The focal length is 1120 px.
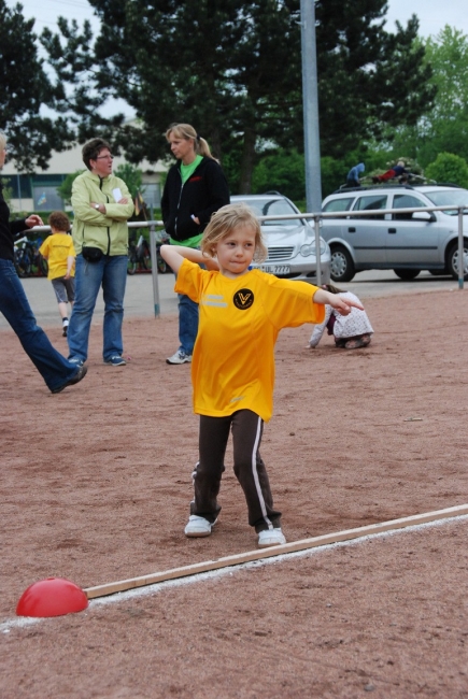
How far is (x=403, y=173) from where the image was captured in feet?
94.2

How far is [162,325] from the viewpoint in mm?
14328

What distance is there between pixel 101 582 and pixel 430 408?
386cm

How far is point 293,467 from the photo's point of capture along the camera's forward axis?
593cm

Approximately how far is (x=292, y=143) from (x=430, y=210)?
21629 millimetres

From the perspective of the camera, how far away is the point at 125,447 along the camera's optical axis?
6605 millimetres

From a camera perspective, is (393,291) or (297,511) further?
(393,291)

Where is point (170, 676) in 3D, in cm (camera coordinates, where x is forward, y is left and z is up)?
(317, 18, -93)

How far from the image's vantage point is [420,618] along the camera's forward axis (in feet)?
11.6

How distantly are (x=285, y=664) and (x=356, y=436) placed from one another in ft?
11.5

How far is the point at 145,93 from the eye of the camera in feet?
117

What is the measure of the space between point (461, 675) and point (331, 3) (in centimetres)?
3682

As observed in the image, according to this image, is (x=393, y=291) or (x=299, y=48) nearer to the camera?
(x=393, y=291)

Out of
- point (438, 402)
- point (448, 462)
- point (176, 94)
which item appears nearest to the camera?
point (448, 462)

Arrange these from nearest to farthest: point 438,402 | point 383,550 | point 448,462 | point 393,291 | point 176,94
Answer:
point 383,550 → point 448,462 → point 438,402 → point 393,291 → point 176,94

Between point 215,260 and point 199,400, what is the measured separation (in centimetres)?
62

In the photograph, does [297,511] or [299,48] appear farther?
[299,48]

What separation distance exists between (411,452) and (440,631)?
2731 millimetres

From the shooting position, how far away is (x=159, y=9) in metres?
37.1

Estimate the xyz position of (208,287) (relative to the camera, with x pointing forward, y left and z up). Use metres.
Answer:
(4.77, 0.11, 0.26)

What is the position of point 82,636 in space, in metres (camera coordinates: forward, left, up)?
(3.54, 0.48, -0.91)

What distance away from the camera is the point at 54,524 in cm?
492

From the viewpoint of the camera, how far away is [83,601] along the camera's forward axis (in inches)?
148
